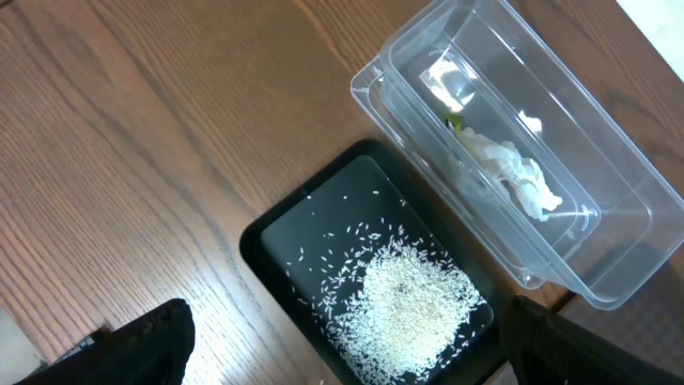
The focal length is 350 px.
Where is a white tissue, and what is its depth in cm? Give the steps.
Location: (511, 169)
Endpoints: (463, 129), (554, 208)
Apparent size = √((554 − 463)² + (208 − 129)²) = 121 px
Physical size ≈ 13.4 cm
Distance from the camera = focal length × physical size / apparent size = 350 × 13.4 / 121 = 38.8 cm
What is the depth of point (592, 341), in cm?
6.7
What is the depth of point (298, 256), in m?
0.386
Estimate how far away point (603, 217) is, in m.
0.410
